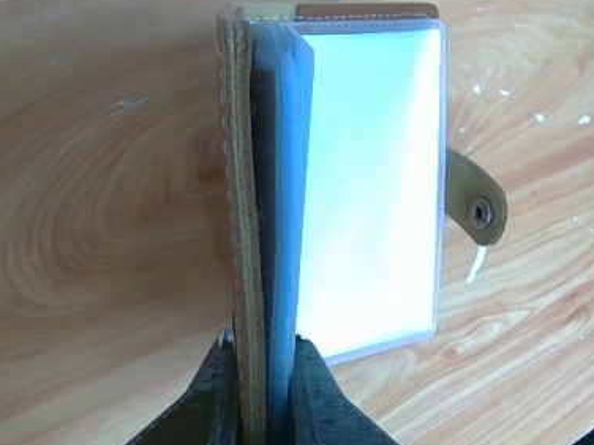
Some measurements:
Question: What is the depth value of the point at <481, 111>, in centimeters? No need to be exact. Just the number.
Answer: 26

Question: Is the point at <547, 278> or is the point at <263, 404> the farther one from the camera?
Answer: point at <547, 278>

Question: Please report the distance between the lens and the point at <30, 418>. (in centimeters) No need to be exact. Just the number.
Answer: 19

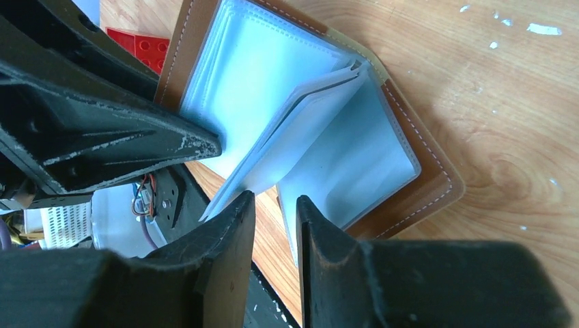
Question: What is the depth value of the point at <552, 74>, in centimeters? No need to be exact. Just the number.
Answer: 9

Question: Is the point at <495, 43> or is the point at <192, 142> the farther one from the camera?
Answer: point at <192, 142>

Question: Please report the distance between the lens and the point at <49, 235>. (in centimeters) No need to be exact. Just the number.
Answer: 67

